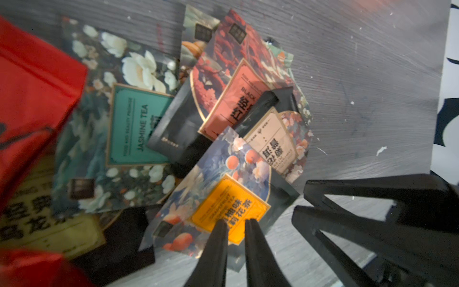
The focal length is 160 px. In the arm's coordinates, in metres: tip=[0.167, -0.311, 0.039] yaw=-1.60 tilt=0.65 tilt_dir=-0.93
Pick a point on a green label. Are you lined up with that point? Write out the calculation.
Green label: pixel (139, 108)
Where the gripper would land if lowered straight down: (216, 212)
Error right in the picture ~ -0.045 m
Error up in the picture ~ 0.066 m
Picture right, in the arm's axes = (cos(yaw), sin(yaw)) = (cos(-1.60), sin(-1.60)) = (-0.029, -1.000)
Picture up, in the arm's axes = (-sin(yaw), cos(yaw)) = (1.000, -0.029)
Move = error right * picture right + error up * picture up = -0.045 * (-0.029, -1.000) + 0.066 * (1.000, -0.029) = (0.067, 0.043) m
Goal = tip + move = (0.167, -0.311) + (0.067, 0.043) = (0.234, -0.268) m
Length of the move = sqrt(0.067**2 + 0.043**2) = 0.080 m
Lined up (within 0.02 m)? 0.080 >= 0.02, so no
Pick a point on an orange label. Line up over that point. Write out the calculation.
Orange label: pixel (246, 87)
Where the gripper would land if lowered straight down: (216, 212)
Error right in the picture ~ 0.013 m
Error up in the picture ~ 0.079 m
Picture right, in the arm's axes = (cos(yaw), sin(yaw)) = (cos(-1.60), sin(-1.60)) = (-0.029, -1.000)
Picture up, in the arm's axes = (-sin(yaw), cos(yaw)) = (1.000, -0.029)
Move = error right * picture right + error up * picture up = 0.013 * (-0.029, -1.000) + 0.079 * (1.000, -0.029) = (0.079, -0.015) m
Goal = tip + move = (0.167, -0.311) + (0.079, -0.015) = (0.246, -0.326) m
Length of the move = sqrt(0.079**2 + (-0.015)**2) = 0.080 m
Lined up already (within 0.02 m)? 0.080 >= 0.02, so no
